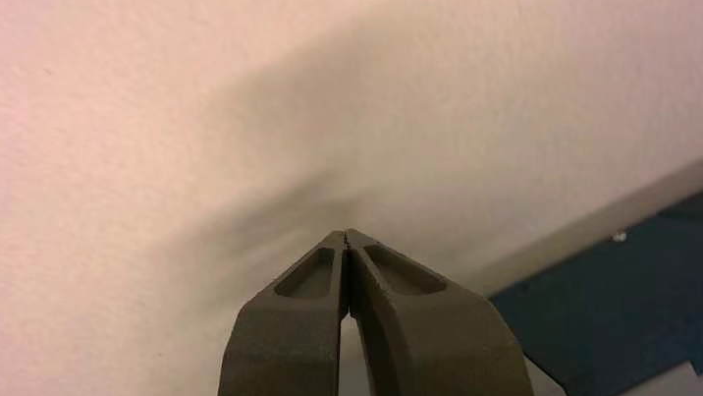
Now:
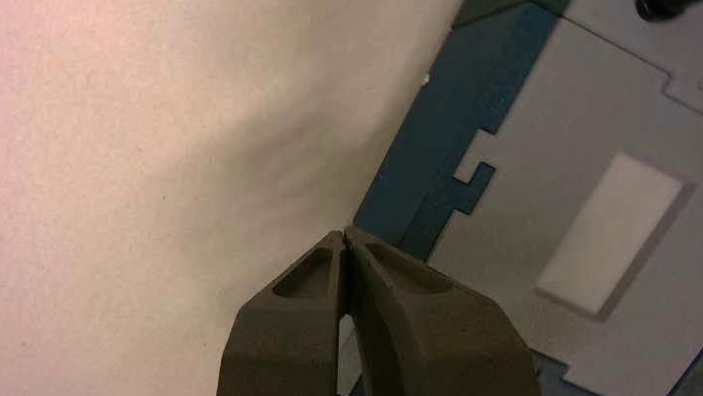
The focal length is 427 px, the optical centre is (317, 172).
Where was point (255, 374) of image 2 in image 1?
on the gripper
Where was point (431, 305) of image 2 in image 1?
on the gripper
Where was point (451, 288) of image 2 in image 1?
on the gripper
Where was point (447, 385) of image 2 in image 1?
on the gripper
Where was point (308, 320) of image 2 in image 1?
on the gripper
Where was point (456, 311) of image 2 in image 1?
on the gripper
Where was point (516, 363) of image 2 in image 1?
on the gripper
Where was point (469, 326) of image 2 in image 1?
on the gripper
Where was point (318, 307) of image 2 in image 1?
on the gripper
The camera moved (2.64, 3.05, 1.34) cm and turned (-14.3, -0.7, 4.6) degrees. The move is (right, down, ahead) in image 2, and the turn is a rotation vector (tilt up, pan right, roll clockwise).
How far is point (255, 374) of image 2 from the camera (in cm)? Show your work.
Match in image 1: it moves with the camera, so can't triangulate
Depth by eye ≈ 6.9 cm
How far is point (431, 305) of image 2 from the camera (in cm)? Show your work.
Match in image 1: it moves with the camera, so can't triangulate
Depth by eye ≈ 8.4 cm
